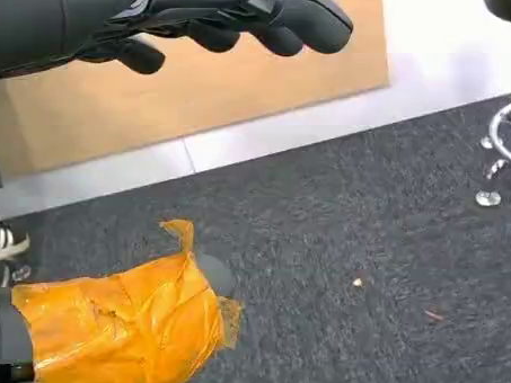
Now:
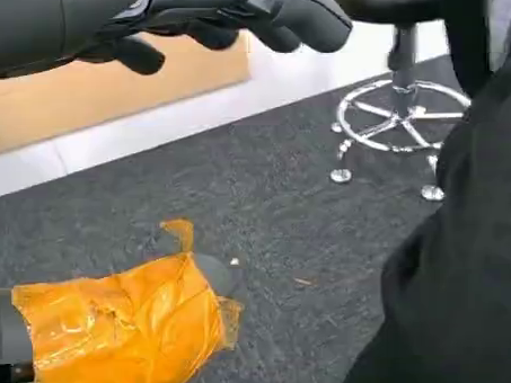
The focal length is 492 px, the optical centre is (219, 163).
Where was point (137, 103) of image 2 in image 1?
[267, 105]
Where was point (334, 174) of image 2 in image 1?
[480, 196]
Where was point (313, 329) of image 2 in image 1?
[442, 372]
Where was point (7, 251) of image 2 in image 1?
[134, 243]
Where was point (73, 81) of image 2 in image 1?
[206, 82]
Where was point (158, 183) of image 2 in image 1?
[282, 189]
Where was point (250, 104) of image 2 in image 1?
[387, 112]
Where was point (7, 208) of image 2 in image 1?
[137, 202]
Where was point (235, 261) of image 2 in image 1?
[358, 282]
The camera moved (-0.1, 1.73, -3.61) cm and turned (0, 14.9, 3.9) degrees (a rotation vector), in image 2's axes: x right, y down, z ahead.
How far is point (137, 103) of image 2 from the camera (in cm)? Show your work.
Match in image 1: (267, 105)
Lens distortion: small
Corrected for the turn = (267, 105) rotated by (0, -14.9, -3.9) degrees = (134, 106)
Shift in x = 134 - 137 = -3 px, too small to triangulate
Depth by eye ≈ 151.4 cm
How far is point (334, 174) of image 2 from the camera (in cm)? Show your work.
Match in image 1: (480, 196)
Lens distortion: small
Corrected for the turn = (480, 196) rotated by (0, -14.9, -3.9) degrees = (335, 181)
Shift in y = 181 - 174 = 7 px, too small to triangulate
Depth by eye ≈ 123.3 cm
